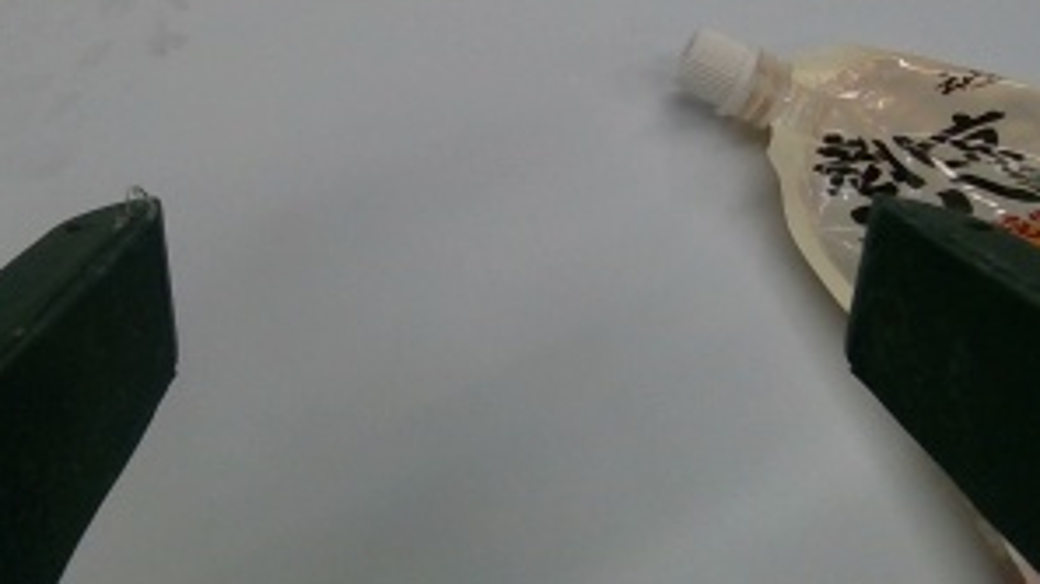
Q1. With the gripper at the image centre, which of its sides is more likely to bump the ridged white plastic cap at (719, 61), right or left?
A1. Right.

Q2. After a pan to centre the ridged white plastic cap at (719, 61) that stops halfway, on which side of centre does the ridged white plastic cap at (719, 61) remain, right or left?
A2. Right.

